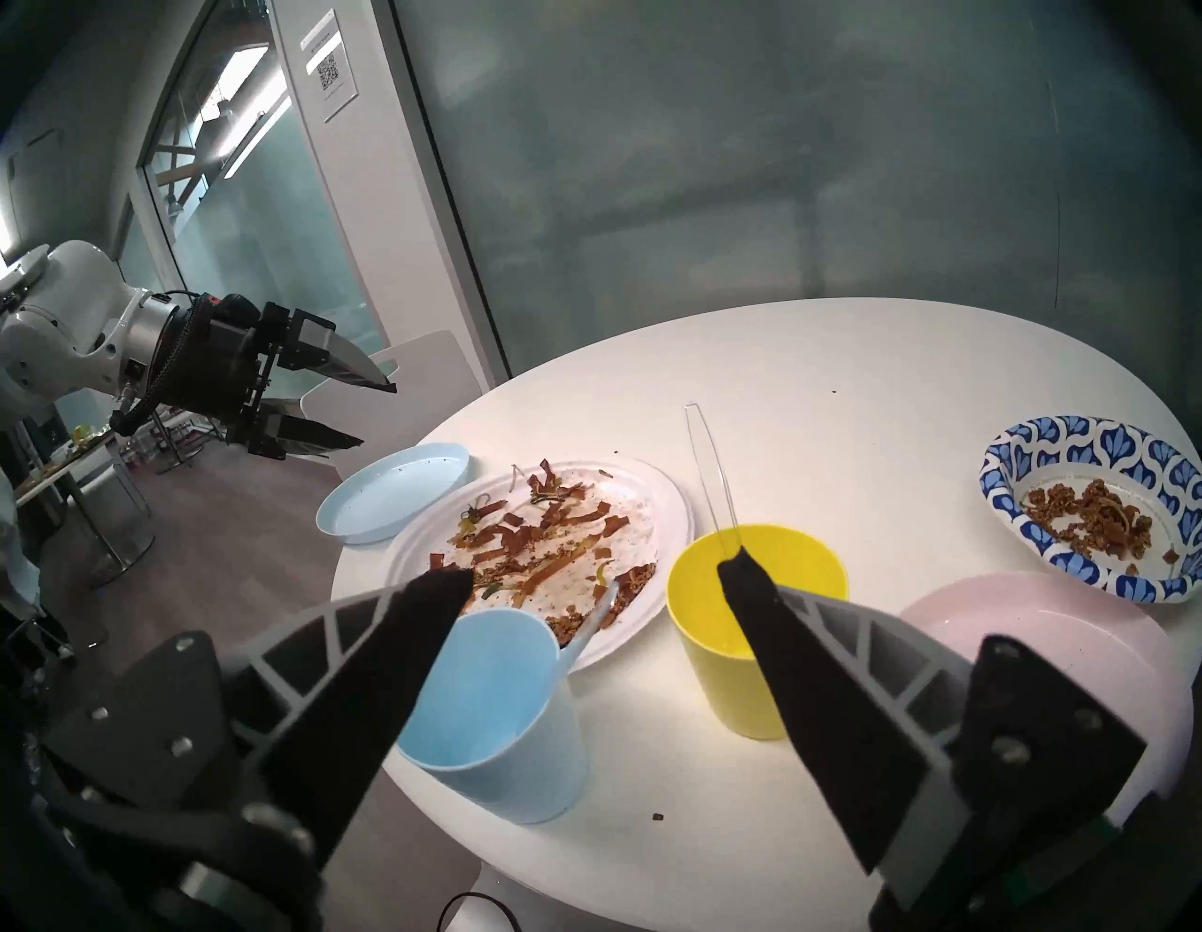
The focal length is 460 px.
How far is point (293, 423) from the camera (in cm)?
38.3
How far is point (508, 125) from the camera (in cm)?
101.5
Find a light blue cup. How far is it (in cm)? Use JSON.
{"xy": [486, 729], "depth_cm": 22.4}
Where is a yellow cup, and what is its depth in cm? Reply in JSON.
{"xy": [799, 561], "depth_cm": 20.6}
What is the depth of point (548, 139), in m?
0.99
